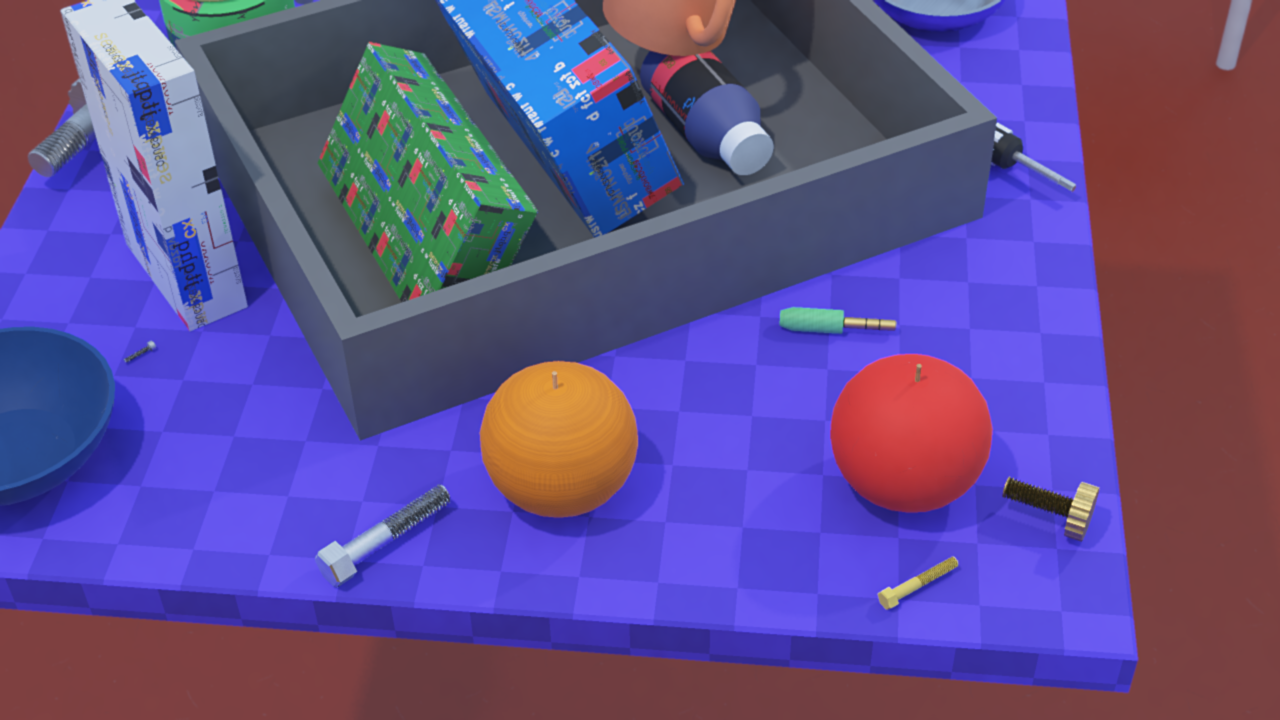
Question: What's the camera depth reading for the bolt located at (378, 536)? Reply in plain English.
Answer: Approximately 91.7cm.

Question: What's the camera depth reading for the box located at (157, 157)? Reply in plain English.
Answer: Approximately 96.3cm.

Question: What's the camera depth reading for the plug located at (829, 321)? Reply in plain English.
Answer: Approximately 102.8cm.

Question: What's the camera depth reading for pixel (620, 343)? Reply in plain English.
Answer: Approximately 103.0cm.

